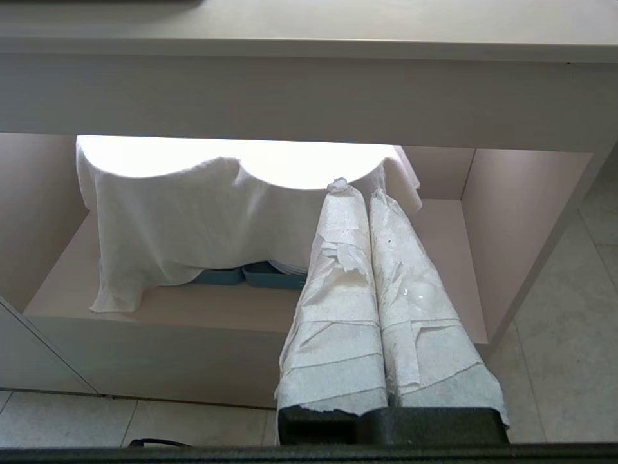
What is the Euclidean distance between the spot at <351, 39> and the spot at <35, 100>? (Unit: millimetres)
about 315 mm

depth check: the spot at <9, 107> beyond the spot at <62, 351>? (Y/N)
N

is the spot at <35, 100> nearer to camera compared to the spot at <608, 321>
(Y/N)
Y

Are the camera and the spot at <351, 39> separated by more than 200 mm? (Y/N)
Y

